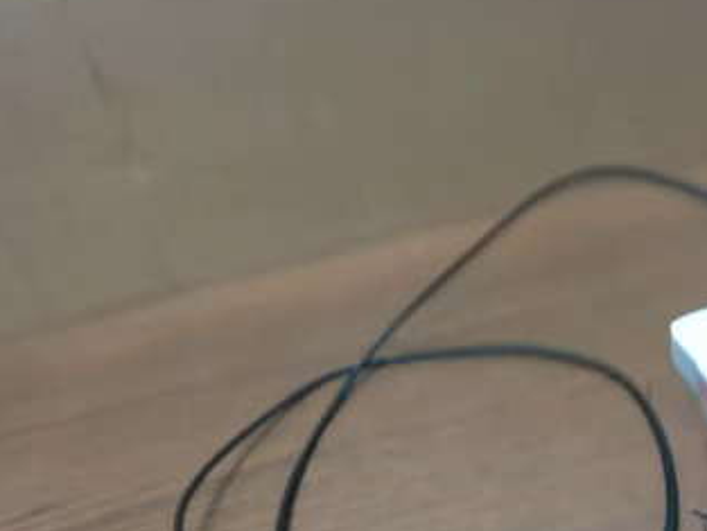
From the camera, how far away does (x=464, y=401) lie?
1.338 feet

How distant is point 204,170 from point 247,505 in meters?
0.315

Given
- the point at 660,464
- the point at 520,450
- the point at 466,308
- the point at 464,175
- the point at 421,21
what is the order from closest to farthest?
the point at 660,464 < the point at 520,450 < the point at 466,308 < the point at 421,21 < the point at 464,175

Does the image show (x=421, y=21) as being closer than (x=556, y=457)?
No

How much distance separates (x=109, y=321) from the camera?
63.2 cm

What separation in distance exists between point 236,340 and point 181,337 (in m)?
0.054

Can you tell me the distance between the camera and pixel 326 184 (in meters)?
0.614

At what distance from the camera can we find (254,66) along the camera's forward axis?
22.73 inches

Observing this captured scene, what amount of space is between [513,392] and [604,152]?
11.32 inches

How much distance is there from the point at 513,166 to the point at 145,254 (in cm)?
32.2

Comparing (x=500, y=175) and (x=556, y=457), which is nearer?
(x=556, y=457)

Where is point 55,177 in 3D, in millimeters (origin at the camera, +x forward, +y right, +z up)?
(608, -247, 73)

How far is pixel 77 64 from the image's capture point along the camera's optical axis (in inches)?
22.58

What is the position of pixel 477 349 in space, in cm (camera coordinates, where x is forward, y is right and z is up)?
(44.8, 7.6, -5.1)

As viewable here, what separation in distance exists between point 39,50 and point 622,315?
46.7 centimetres

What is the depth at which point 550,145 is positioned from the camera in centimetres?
60.6

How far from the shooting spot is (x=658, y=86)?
1.930 ft

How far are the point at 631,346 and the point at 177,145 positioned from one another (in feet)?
1.252

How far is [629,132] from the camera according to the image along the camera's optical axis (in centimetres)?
60.2

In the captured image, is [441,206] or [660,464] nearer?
[660,464]

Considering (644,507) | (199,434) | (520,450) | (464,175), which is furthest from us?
(464,175)

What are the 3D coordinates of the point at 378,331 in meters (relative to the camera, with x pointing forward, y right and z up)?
(0.502, 0.017, -0.045)

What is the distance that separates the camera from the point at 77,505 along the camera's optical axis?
1.358 ft
